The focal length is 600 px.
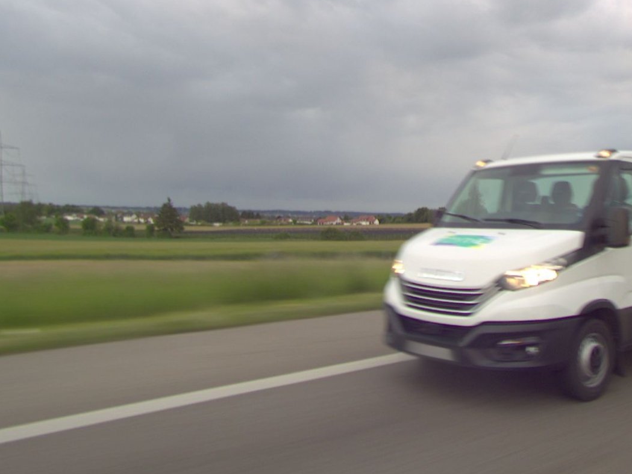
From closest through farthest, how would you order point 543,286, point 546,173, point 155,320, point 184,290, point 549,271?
point 543,286
point 549,271
point 546,173
point 155,320
point 184,290

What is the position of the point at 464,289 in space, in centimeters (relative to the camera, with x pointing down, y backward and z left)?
(48, -552, -140)

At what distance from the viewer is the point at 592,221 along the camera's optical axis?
505 cm

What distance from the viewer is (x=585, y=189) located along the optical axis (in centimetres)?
647

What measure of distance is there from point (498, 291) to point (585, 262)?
806 millimetres

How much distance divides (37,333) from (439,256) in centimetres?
530

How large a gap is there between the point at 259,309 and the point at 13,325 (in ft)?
11.5

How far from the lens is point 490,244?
17.6 feet

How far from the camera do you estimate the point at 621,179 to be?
5.27 meters

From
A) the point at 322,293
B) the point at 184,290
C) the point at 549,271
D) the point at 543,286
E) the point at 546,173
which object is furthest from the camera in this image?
the point at 322,293

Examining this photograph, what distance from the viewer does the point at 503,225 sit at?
5873 mm

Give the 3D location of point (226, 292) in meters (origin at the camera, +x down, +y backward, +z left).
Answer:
(0.97, -11.24, 1.59)

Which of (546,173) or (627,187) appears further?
(546,173)

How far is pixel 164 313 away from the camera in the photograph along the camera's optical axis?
34.1 feet

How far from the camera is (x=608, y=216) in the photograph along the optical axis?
5032 mm

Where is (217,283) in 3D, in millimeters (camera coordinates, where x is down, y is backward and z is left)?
(826, -11480, 1791)

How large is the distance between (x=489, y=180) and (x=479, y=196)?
1.01 feet

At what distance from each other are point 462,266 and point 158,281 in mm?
8403

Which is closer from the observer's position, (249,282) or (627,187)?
(627,187)

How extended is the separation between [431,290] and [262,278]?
247 inches

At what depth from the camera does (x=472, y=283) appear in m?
5.40

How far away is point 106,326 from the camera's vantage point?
8.49 meters

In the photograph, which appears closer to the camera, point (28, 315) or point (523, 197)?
point (523, 197)
